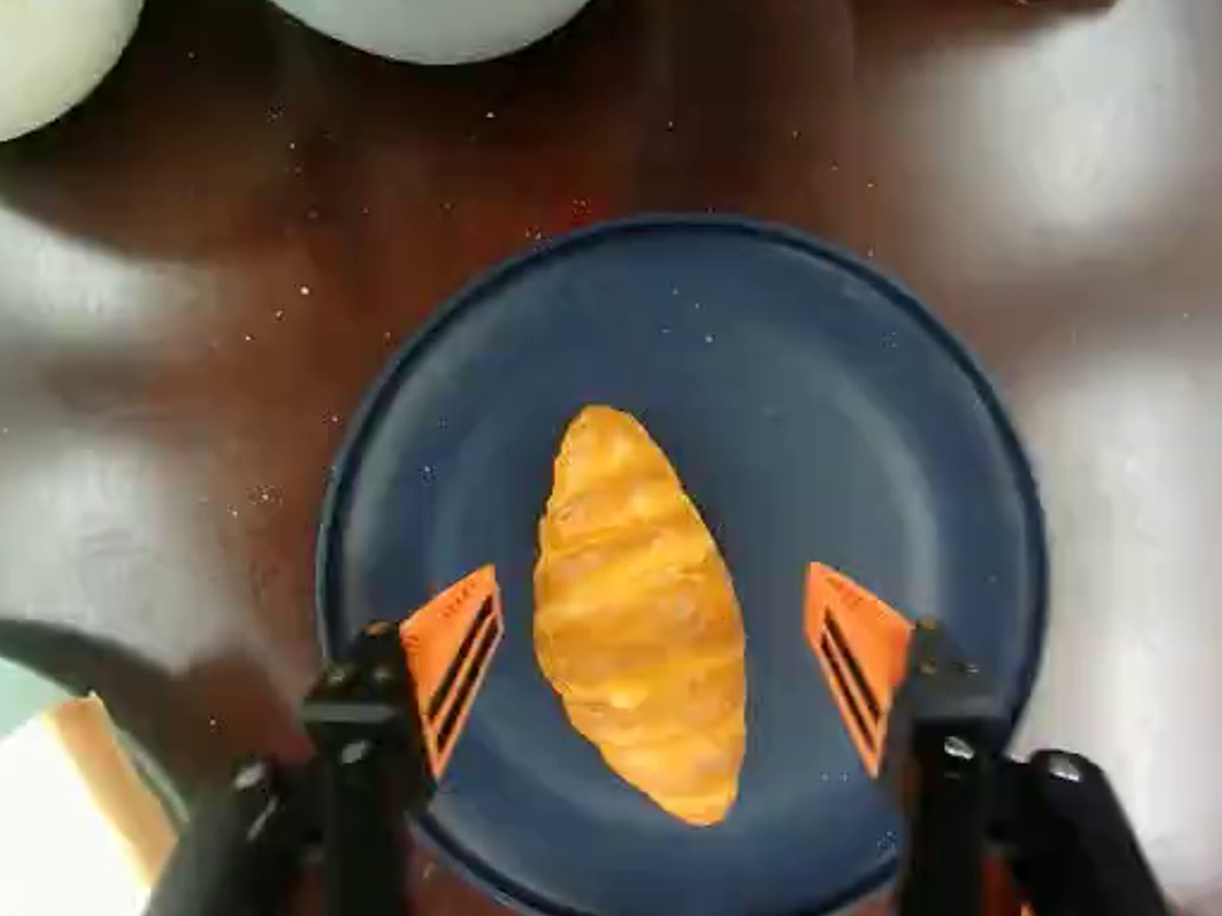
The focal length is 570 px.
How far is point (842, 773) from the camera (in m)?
0.21
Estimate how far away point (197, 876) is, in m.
0.09
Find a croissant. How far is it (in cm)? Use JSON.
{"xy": [637, 611], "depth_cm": 17.0}
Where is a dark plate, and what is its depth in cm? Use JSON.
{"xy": [828, 429], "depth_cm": 21.3}
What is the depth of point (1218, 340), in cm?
22.0
